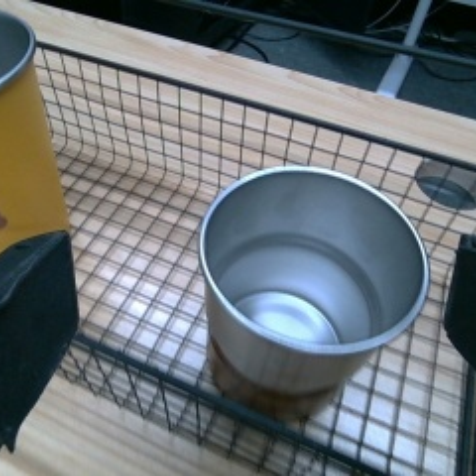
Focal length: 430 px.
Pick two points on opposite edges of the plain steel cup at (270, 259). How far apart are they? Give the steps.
Real size ≈ 7.4 cm
Edges: (215, 201), (365, 359)
Size in pixels = sqrt((365 - 215)^2 + (359 - 201)^2) = 218 px
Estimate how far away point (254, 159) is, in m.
0.303
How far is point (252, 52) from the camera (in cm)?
162.1
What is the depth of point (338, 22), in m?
1.480
